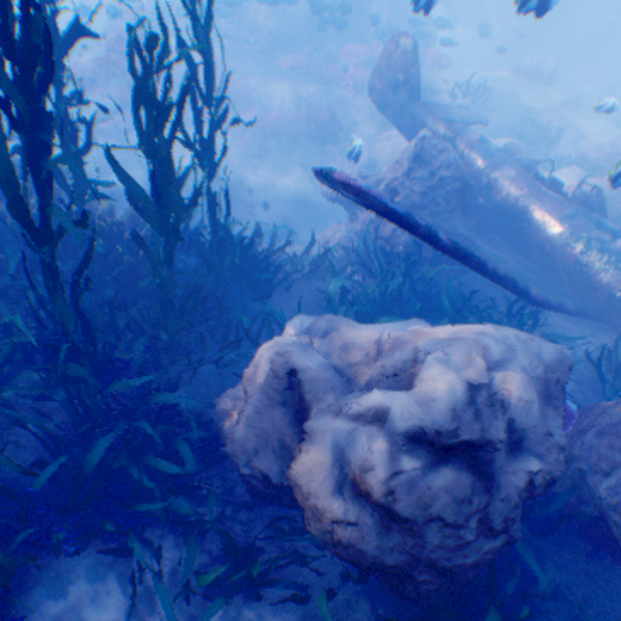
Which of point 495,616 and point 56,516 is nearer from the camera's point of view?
point 495,616

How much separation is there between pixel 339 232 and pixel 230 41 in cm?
1455

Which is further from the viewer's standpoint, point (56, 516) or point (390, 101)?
point (390, 101)

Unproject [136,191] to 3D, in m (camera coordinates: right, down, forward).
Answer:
(-1.71, -1.13, 5.77)

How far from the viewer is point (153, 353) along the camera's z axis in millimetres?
6781

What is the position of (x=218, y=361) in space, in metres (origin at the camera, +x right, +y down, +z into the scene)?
(-1.23, 0.73, 7.41)

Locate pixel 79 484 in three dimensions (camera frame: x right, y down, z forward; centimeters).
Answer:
(-226, 172, 525)

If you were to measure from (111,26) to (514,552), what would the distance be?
29.1 m

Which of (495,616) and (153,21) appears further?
(153,21)

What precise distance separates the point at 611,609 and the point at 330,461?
11.8 ft

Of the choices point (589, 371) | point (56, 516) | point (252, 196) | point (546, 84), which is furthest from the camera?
point (546, 84)

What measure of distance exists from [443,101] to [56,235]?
790 inches

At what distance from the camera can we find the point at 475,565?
14.6ft

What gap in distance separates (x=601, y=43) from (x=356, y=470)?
32.0 metres

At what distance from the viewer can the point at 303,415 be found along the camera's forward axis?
480 cm

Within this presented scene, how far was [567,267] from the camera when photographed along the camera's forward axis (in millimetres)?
10055

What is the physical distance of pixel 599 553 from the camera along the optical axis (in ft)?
18.0

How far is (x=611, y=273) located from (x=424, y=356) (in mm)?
6278

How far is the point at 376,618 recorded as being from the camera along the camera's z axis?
4114 millimetres

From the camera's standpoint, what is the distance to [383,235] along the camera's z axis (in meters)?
10.9

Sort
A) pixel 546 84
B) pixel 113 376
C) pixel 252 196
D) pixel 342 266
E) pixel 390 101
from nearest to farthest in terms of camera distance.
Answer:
1. pixel 113 376
2. pixel 342 266
3. pixel 390 101
4. pixel 252 196
5. pixel 546 84

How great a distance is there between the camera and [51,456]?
5543 mm

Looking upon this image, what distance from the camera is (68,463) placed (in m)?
5.56
